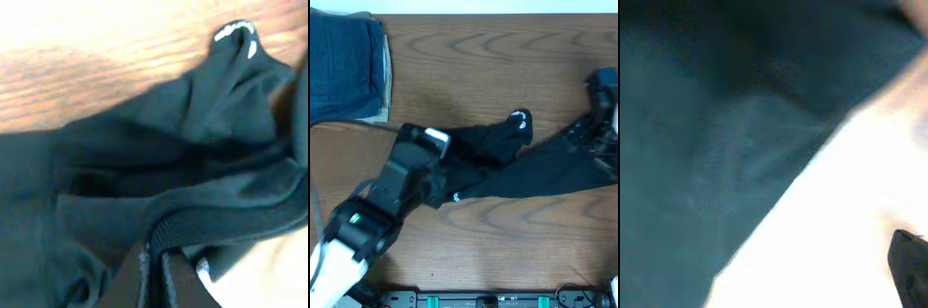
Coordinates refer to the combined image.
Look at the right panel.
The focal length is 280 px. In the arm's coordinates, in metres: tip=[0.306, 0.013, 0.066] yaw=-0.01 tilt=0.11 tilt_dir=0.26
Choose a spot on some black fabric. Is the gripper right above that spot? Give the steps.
Black fabric: pixel (650, 129)
Going straight down, the gripper lands at: (736, 157)
Offset right in the image: about -0.049 m
Offset up in the image: about 0.020 m
Image right, in the arm's axes = (cos(yaw), sin(yaw)) = (cos(-0.01), sin(-0.01)) = (1.000, -0.010)
Image up, in the arm's axes = (-sin(yaw), cos(yaw)) = (0.010, 1.000)
Move = offset right * image right + offset up * image up = -0.049 * (1.000, -0.010) + 0.020 * (0.010, 1.000) = (-0.049, 0.020) m
New position = tip + move = (0.306, 0.013) + (-0.049, 0.020) = (0.257, 0.033) m
Distance to move = sqrt((-0.049)^2 + 0.020^2) = 0.053 m
Lined up (within 0.02 m)? 0.053 >= 0.02, so no
